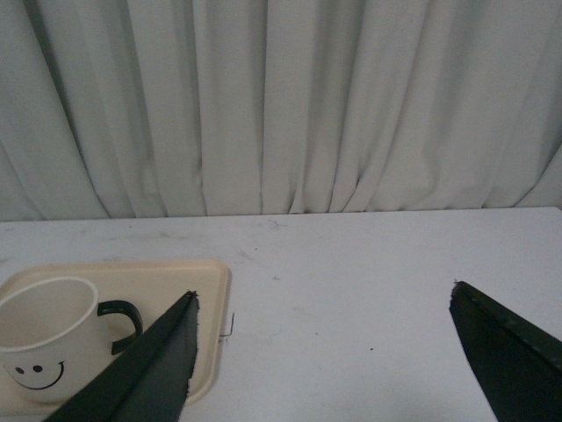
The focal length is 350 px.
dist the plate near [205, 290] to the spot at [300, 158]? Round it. Roughly 25 cm.
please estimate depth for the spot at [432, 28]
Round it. The depth is 47 cm.
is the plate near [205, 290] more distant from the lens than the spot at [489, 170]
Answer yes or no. no
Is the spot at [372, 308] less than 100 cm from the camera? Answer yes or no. yes
